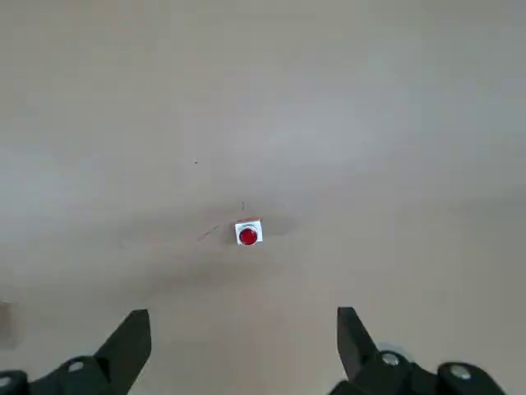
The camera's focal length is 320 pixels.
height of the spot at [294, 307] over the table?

0.000 m

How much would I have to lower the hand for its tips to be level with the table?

0.355 m

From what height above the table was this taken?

0.506 m

